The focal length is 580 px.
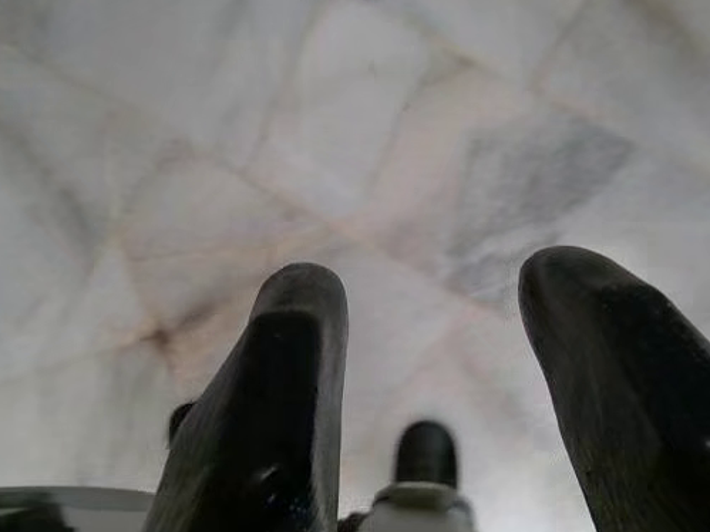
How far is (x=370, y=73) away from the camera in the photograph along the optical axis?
0.708m

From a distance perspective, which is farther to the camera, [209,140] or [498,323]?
[209,140]

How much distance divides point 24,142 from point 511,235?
702 mm

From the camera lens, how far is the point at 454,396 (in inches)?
25.21

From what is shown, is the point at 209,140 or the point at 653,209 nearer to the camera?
the point at 653,209

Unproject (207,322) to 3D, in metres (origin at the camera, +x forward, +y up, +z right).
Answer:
(0.694, -0.069, -0.177)

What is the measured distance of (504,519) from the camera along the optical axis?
61.3cm

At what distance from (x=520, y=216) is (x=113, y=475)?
0.574m

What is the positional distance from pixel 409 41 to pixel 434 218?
0.222m

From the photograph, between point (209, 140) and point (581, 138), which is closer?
point (581, 138)

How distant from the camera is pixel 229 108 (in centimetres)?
74.8

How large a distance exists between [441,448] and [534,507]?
0.388 ft

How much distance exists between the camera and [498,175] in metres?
0.669

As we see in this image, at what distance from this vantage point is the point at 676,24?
671mm

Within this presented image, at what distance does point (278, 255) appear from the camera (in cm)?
69.3

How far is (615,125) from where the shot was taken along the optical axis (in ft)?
2.161

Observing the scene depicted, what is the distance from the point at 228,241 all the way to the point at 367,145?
0.205 metres

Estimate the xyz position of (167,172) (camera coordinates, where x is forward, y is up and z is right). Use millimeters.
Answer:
(751, 119, -241)

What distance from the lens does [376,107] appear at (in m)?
0.701

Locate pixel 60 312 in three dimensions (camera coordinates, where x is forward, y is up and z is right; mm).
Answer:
(741, -60, -375)

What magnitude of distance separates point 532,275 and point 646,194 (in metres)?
0.617
